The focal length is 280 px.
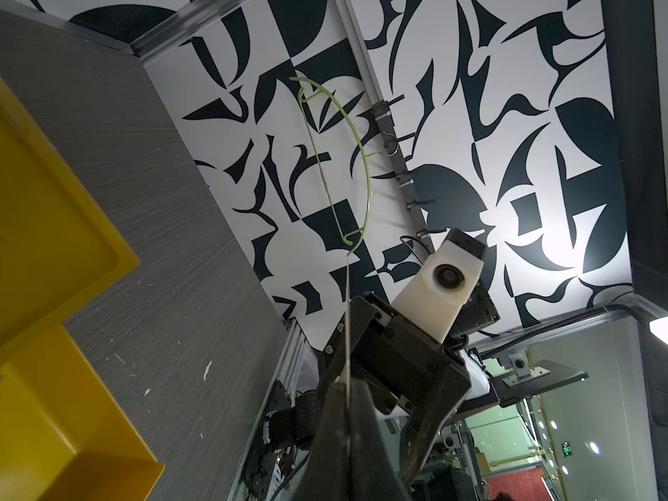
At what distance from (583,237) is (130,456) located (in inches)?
37.56

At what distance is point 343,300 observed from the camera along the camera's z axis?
0.853 meters

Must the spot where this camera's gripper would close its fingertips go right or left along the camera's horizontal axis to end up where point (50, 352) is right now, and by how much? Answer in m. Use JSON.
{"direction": "left", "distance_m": 0.219}

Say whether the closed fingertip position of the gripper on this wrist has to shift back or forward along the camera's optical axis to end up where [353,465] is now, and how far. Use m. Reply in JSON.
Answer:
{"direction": "back", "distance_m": 0.032}

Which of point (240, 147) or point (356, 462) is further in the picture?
point (240, 147)

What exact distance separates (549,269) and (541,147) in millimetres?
308

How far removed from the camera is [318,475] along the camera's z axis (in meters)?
0.063

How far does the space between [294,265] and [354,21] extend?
579mm

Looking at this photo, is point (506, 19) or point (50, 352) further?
point (506, 19)

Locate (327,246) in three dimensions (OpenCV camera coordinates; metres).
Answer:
(-0.016, -0.011, 0.794)

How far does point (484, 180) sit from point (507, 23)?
1.019ft

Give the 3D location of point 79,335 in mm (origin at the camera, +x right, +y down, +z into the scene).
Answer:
(-303, 95, 348)

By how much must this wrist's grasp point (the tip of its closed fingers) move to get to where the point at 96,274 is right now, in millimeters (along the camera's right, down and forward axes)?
(-139, -35, 68)

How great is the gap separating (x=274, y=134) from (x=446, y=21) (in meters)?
0.449

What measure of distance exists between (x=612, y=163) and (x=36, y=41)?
44.08 inches

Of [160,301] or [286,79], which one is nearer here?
[160,301]

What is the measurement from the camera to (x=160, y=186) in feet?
1.792

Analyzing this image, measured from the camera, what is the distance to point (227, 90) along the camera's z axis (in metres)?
0.675

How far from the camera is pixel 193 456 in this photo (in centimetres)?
43.4

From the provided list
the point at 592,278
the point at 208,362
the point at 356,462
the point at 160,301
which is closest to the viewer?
the point at 356,462

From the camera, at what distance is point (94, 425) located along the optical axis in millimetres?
251

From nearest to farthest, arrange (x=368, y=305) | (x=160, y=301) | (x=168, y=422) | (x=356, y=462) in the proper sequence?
(x=356, y=462), (x=368, y=305), (x=168, y=422), (x=160, y=301)

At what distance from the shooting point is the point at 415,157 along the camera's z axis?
67.9 centimetres

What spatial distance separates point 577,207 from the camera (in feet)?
2.220

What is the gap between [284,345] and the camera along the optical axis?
787 mm

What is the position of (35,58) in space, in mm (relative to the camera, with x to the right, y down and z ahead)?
(-424, -256, 403)

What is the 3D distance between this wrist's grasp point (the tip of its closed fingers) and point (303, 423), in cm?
51.0
